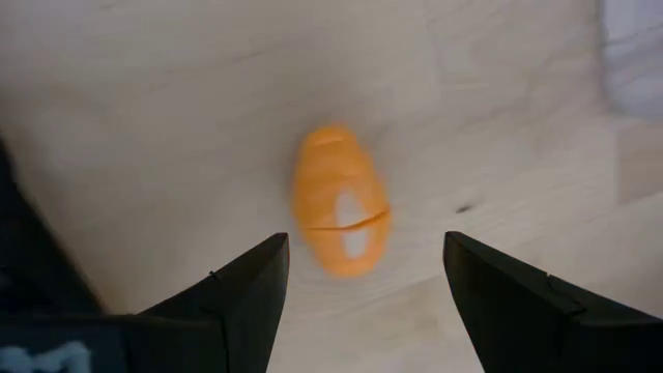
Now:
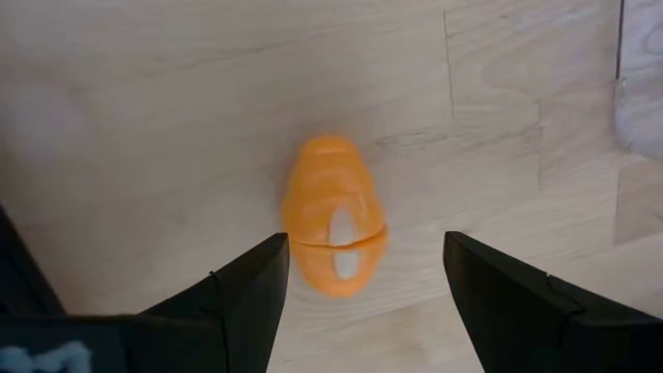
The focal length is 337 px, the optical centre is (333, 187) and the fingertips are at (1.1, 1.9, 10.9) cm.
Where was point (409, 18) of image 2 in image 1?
[393, 8]
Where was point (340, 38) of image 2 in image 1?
[331, 34]
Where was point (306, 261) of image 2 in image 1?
[315, 244]
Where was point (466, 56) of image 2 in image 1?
[451, 38]
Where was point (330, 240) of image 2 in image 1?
[337, 222]
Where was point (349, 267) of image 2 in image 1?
[358, 247]
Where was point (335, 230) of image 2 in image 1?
[340, 212]
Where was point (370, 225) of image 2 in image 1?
[374, 206]
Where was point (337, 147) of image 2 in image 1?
[334, 136]
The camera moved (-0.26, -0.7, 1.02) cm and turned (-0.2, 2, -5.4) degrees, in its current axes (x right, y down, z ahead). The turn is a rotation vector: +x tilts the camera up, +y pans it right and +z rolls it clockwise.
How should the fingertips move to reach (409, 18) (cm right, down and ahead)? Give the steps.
Same point in image 1: (393, 8)
Lens distortion: small
Corrected for the turn = (393, 8) rotated by (0.2, -2, 5.4) degrees = (398, 14)
Disparity in x = 398 - 409 = -11 px
Pixels from centre = 398 - 333 = 65 px
Depth = (focal length * move right - pixels from centre * move ahead) / disparity = (337 * (-0.26) - 65 * 1.02) / (-11) = (-87.62 - 66.3) / (-11) = -153.92 / (-11) = 14.0 cm
Right of the camera = (x - centre x) * depth / focal length = (409 - 333) * 14.0 / 337 = 3.2 cm
Down from the camera = (y - centre y) * depth / focal length = (18 - 187) * 14.0 / 337 = -7.0 cm
From the fingertips = (right, down, depth) - fingertips = (3.2, -7.0, 14.0) - (1.1, 1.9, 10.9) = (2.1, -8.9, 3.1) cm
Between the fingers? no
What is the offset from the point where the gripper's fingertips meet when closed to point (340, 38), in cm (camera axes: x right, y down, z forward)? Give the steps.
Same point in image 1: (331, 34)
Lens distortion: small
Corrected for the turn = (331, 34) rotated by (0.2, -2, 5.4) degrees = (334, 33)
Disparity in x = 334 - 340 = -6 px, too small to triangulate
Depth by eye ≈ 13.4 cm
Right of the camera = (x - centre x) * depth / focal length = (340 - 333) * 13.4 / 337 = 0.3 cm
Down from the camera = (y - centre y) * depth / focal length = (38 - 187) * 13.4 / 337 = -5.9 cm
From the fingertips = (right, down, depth) - fingertips = (0.3, -5.9, 13.4) - (1.1, 1.9, 10.9) = (-0.8, -7.8, 2.5) cm
Between the fingers? no
